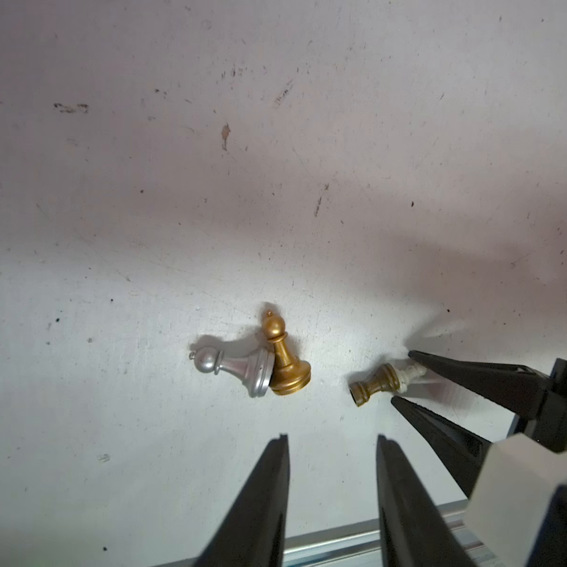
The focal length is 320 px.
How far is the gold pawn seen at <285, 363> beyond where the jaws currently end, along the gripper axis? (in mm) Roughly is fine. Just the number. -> 73
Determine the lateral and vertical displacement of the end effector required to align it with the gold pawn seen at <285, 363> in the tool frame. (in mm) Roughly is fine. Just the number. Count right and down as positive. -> [-24, 29]
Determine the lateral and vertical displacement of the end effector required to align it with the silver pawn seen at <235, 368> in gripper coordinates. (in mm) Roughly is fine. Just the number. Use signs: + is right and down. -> [-51, 30]
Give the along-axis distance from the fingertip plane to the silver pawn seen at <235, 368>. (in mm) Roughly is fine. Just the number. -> 69
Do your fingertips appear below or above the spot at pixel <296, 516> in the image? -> above
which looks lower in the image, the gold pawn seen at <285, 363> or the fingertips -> the fingertips
